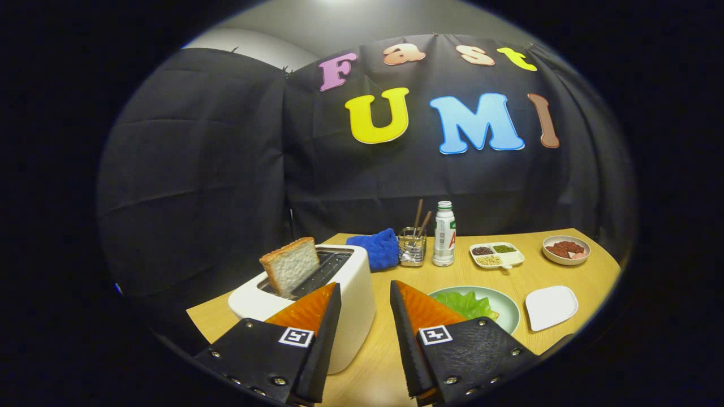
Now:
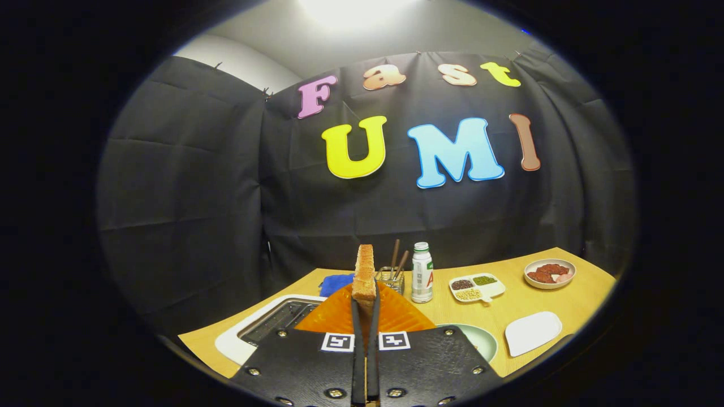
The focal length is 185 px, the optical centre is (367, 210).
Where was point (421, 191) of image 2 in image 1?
[443, 157]
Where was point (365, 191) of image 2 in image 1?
[388, 156]
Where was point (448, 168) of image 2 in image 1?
[470, 136]
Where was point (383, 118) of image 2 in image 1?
[405, 90]
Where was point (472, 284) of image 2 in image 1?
[492, 251]
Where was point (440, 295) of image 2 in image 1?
[461, 259]
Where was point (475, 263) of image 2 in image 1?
[495, 233]
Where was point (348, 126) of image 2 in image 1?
[371, 97]
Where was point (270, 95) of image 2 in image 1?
[290, 72]
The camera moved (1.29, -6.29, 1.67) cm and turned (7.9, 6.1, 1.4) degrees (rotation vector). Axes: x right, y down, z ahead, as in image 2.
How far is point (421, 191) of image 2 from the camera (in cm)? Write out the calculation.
Same point in image 1: (443, 157)
Lens distortion: too large to triangulate
Depth by eye ~ 67.2 cm
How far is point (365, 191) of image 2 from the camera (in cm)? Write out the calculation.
Same point in image 1: (388, 156)
Lens distortion: too large to triangulate
Depth by eye ~ 74.7 cm
